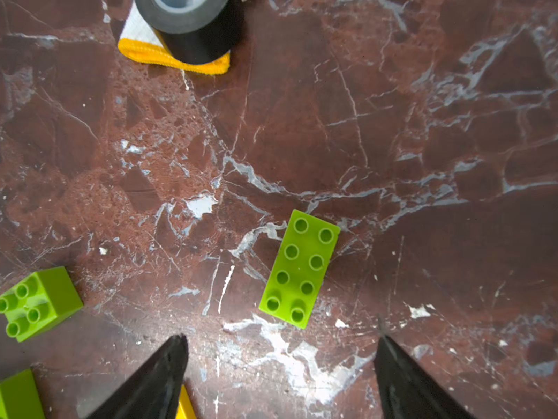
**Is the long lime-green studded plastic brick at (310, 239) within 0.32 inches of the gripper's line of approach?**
no

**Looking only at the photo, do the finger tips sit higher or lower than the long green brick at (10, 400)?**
higher

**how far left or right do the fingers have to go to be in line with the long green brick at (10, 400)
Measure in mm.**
left by 179 millimeters

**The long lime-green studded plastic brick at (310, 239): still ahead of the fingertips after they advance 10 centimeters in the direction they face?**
no

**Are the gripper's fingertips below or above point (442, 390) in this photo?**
above

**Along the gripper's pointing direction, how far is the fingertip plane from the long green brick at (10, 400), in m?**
0.022 meters

